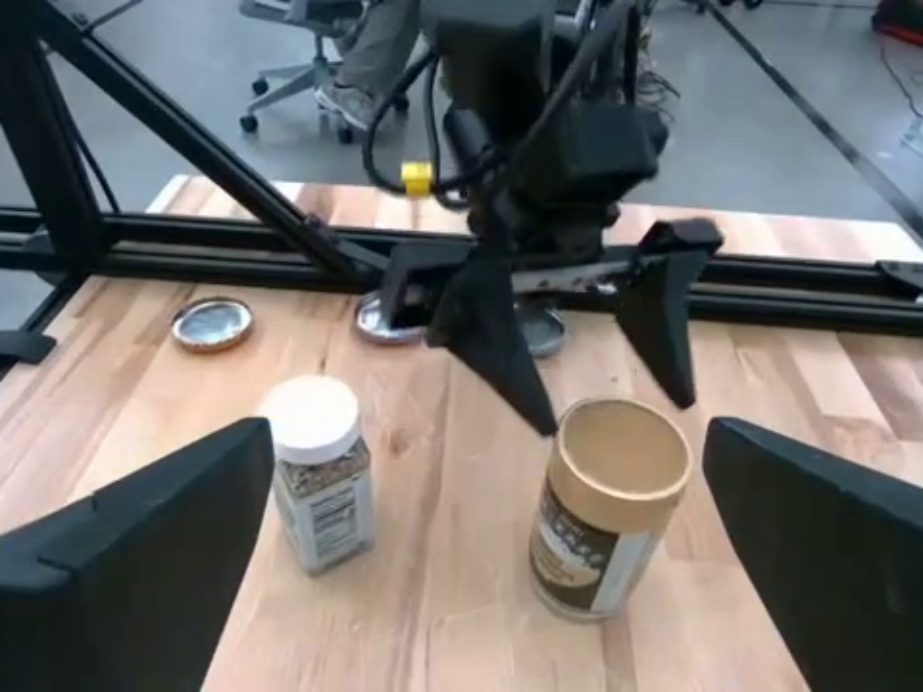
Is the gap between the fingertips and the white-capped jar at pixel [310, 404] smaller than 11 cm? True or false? False
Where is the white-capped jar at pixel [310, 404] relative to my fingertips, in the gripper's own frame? Left: 6.7 cm, down: 7.2 cm, forward: 16.4 cm
